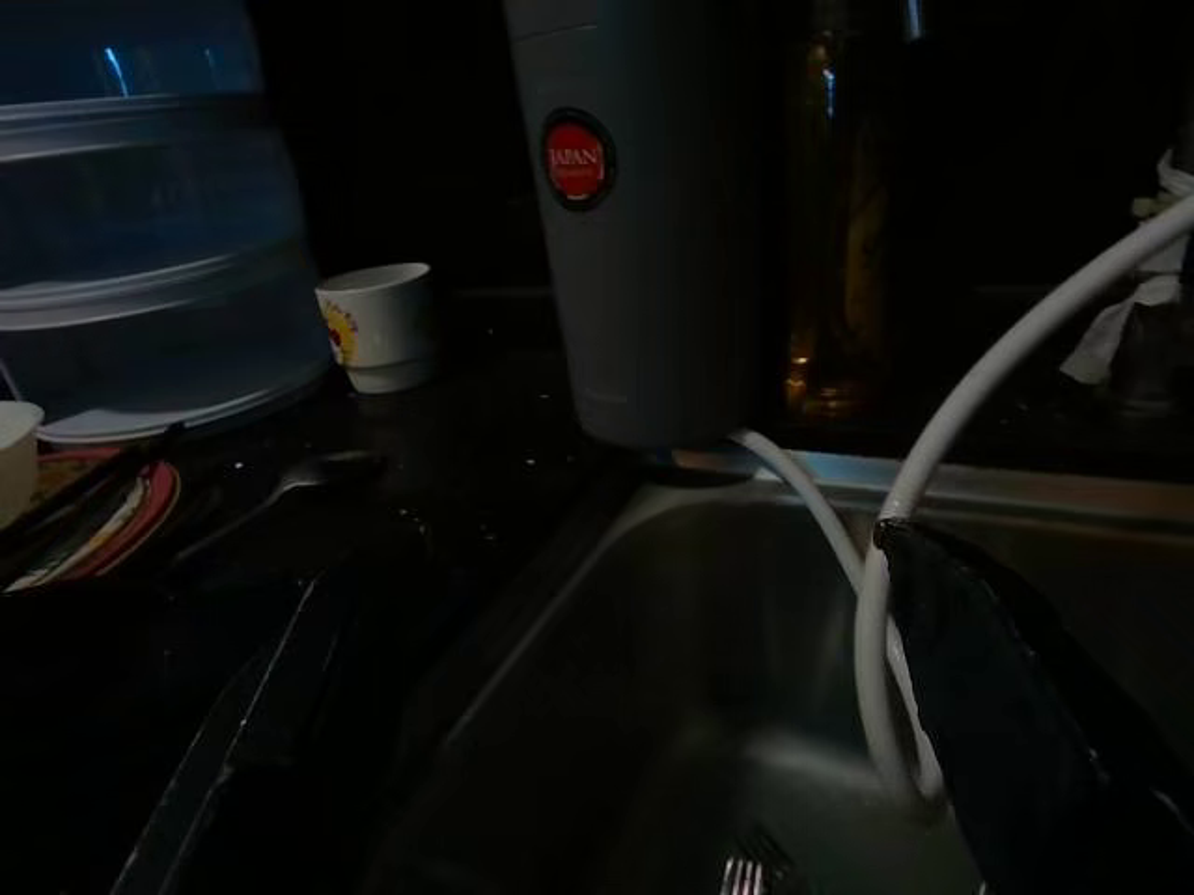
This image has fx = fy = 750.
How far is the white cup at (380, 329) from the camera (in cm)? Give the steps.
Physical span ≈ 7.5 cm
Edge pixels: (331, 338), (433, 321)
Apparent span = √((433 − 331)² + (338 − 321)²) = 103 px
Depth = focal length × physical span ÷ apparent span = 750 × 7.5 ÷ 103 = 54.6 cm
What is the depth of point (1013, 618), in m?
0.078
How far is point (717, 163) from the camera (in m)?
0.361
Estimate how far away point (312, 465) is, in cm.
43.6
